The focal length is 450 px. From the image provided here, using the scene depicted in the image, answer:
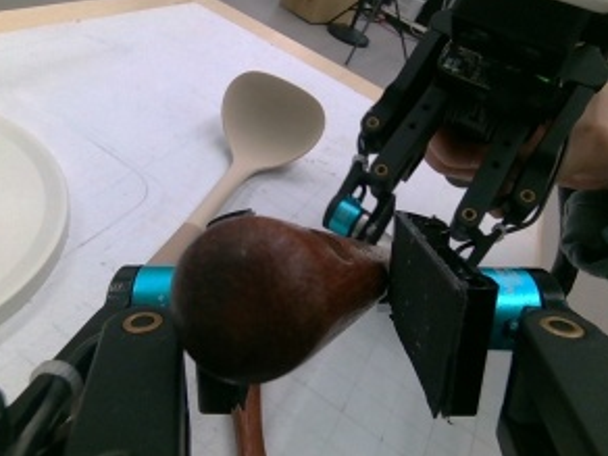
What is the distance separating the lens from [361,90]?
2.010 ft

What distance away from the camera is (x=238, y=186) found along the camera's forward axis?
341mm

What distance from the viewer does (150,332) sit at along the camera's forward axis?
0.224 feet

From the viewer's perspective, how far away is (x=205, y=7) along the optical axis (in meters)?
0.65

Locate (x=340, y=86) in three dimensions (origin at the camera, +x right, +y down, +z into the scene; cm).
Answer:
(4.4, -17.5, 56.1)

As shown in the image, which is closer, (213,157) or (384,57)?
(213,157)

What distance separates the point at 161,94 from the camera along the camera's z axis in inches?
15.90

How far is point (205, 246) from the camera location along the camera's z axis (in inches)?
2.39

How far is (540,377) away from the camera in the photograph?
0.219 feet

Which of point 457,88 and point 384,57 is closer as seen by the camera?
point 457,88

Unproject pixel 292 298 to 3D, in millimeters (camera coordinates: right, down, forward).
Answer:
(-2, 9, 58)

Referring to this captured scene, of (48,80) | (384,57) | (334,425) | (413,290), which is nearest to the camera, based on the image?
(413,290)

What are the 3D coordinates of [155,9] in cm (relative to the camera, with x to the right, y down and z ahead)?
(-18.1, -26.6, 53.7)

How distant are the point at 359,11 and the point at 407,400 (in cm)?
300.8

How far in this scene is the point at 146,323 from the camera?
7.1 cm

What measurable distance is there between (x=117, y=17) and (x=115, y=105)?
18.2cm

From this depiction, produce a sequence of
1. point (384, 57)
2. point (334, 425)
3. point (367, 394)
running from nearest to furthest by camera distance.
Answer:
1. point (334, 425)
2. point (367, 394)
3. point (384, 57)

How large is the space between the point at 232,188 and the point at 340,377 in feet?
0.50

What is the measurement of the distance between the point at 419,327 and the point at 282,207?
266 mm

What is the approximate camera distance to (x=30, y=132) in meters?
0.31

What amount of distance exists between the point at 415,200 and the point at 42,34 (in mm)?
382

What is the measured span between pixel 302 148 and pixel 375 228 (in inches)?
7.76

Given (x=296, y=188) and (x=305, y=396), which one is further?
(x=296, y=188)
